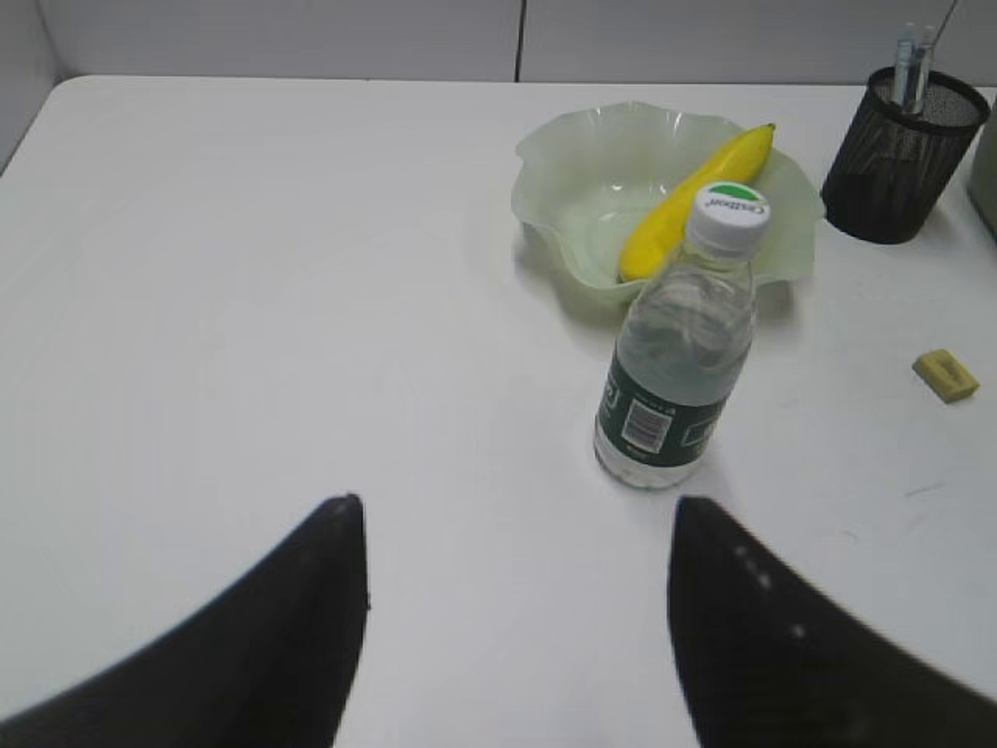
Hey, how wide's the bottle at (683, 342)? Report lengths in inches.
2.1in
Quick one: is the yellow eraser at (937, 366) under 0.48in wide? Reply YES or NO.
NO
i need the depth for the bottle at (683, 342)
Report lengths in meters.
0.339m
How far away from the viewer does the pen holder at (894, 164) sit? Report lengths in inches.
21.1in
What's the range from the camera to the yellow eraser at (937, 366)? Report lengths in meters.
0.478m
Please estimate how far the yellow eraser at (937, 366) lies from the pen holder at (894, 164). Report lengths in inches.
5.9in
